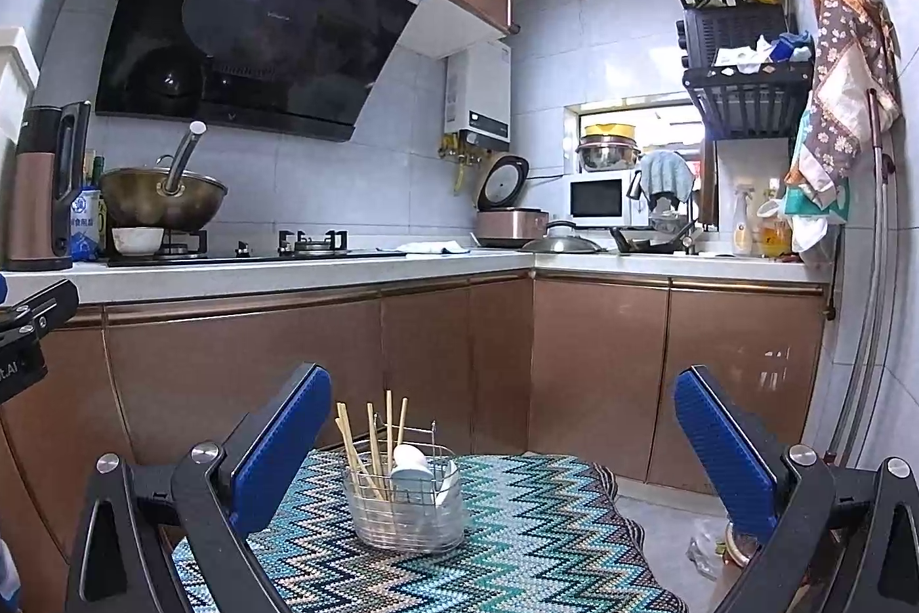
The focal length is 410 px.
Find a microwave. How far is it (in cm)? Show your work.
Position in the image: (597, 201)
Endpoints: (605, 171), (607, 227)
Size in the image = sqrt((607 - 605)**2 + (227 - 171)**2) = 56 px
True size ~ 24.5 cm
Depth = focal length * true size / size in the image = 410 * 24.5 / 56 = 179.4 cm
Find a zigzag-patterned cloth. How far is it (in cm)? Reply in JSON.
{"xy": [550, 573], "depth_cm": 36.2}
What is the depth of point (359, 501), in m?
0.387
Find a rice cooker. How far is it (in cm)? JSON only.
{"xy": [502, 224], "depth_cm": 172.3}
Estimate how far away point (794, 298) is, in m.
0.846
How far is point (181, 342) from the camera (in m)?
0.478
